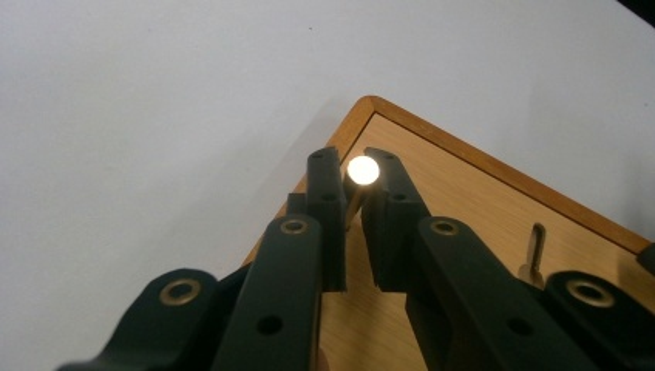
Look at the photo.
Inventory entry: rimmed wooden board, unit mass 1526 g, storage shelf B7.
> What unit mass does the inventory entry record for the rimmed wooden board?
The recorded unit mass is 1526 g.
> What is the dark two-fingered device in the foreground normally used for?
Grasping and holding objects
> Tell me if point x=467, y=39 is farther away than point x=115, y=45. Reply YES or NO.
YES.
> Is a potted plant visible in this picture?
No, there is none.
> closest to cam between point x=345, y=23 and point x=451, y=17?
point x=345, y=23
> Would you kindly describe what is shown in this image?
A dark gripper with two fingers reaches over a wooden board with a raised rim on a pale surface, with a bright round spot between the fingertips and a slender upright metal piece to the right.
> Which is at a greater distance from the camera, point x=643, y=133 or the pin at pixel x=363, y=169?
point x=643, y=133
